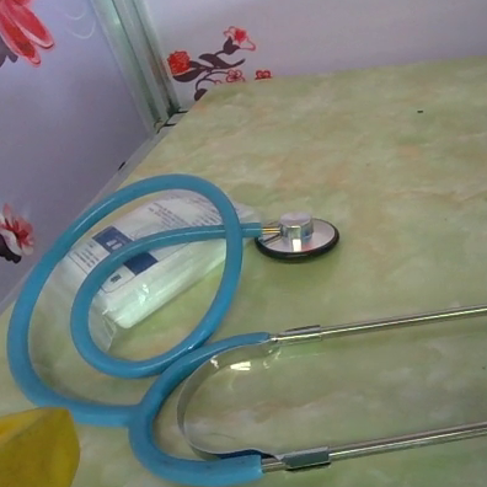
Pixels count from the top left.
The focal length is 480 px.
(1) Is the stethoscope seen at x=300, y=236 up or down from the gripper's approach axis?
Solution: Down
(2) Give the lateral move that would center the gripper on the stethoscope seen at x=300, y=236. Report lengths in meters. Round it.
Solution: Left 0.01 m
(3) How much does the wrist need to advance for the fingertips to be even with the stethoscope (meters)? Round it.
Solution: 0.16 m
